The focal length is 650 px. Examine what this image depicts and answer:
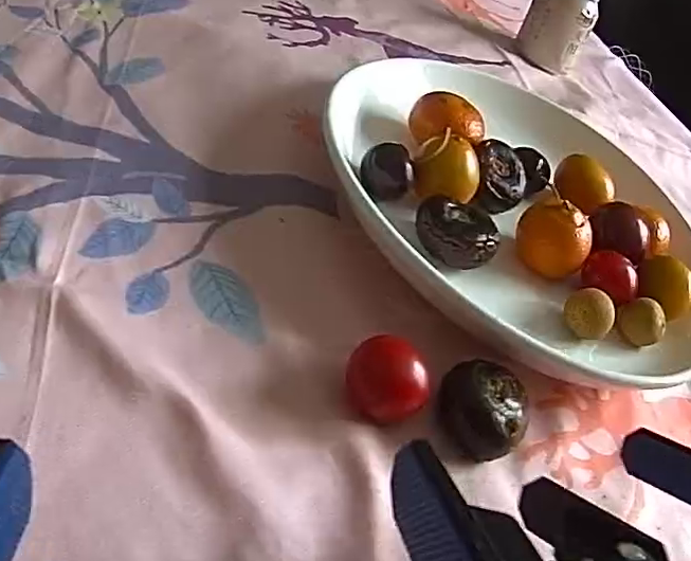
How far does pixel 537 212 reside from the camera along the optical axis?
0.321m

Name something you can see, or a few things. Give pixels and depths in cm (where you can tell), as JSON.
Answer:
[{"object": "dark wrinkled fruit", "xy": [483, 411], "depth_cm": 23.8}, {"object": "red fruit", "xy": [388, 379], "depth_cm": 23.1}, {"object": "white plate", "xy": [357, 139]}]

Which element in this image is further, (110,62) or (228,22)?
(228,22)

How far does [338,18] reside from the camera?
50.9 centimetres

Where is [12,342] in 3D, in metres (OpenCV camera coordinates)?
(-0.117, 0.022, 0.207)

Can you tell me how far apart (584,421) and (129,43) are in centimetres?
34.0

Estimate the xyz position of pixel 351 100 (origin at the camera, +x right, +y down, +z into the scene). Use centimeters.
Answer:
(0.6, -10.0, 35.4)

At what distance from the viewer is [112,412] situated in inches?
8.04

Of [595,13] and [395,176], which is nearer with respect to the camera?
[395,176]

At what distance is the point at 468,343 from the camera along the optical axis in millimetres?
288

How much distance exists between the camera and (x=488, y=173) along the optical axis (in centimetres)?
34.6

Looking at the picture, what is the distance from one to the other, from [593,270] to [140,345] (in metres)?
0.229

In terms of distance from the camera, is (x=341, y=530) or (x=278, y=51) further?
(x=278, y=51)

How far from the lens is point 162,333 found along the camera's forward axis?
9.26 inches

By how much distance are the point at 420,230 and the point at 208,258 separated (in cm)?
9.9

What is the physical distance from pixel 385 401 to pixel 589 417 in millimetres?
117

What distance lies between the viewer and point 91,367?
0.213 metres

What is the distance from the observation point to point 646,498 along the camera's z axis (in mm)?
262
